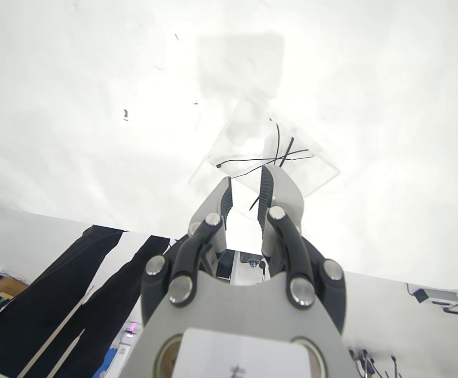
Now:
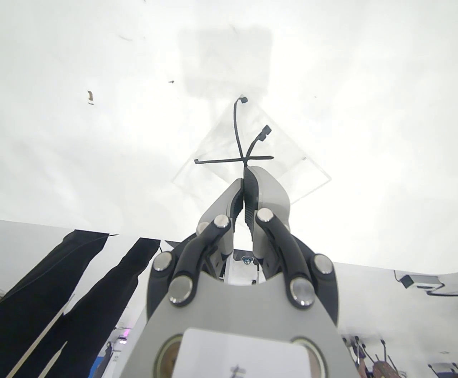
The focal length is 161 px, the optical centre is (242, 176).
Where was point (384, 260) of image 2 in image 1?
[392, 271]
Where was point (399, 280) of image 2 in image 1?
[412, 293]
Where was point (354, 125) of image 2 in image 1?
[360, 140]
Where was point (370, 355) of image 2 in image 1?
[379, 371]
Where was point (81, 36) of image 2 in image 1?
[120, 62]
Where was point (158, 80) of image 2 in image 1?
[182, 98]
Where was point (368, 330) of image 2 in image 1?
[378, 345]
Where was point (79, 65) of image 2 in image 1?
[117, 85]
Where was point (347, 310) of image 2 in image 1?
[357, 322]
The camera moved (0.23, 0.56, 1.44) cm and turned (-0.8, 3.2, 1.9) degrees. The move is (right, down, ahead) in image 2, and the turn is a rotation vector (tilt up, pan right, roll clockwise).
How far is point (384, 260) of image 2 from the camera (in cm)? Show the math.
Same point in image 1: (392, 271)
Lens distortion: small
Corrected for the turn = (392, 271) rotated by (0.8, -3.2, -1.9) degrees = (378, 259)
Parallax in x = 378 − 384 = -6 px, too small to triangulate
Estimated depth ≈ 25.0 cm
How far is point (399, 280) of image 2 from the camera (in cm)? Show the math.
Same point in image 1: (412, 293)
Lens distortion: small
Corrected for the turn = (412, 293) rotated by (0.8, -3.2, -1.9) degrees = (396, 278)
Parallax in x = 396 − 399 = -3 px, too small to triangulate
Estimated depth ≈ 145.0 cm
